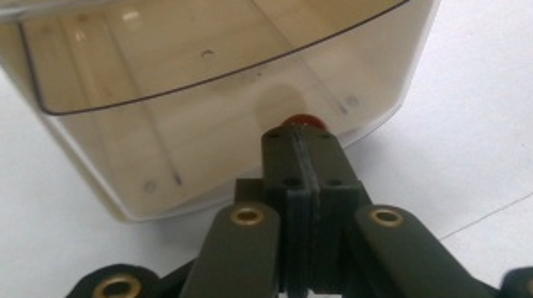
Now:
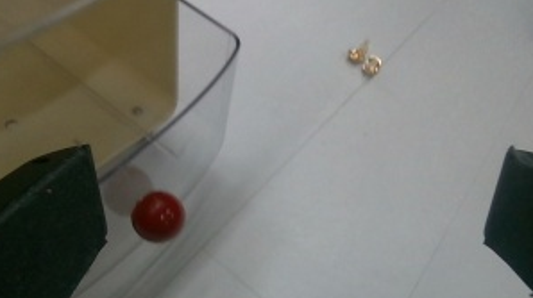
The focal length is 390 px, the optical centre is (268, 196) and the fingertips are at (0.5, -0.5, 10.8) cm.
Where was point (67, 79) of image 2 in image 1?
[282, 44]
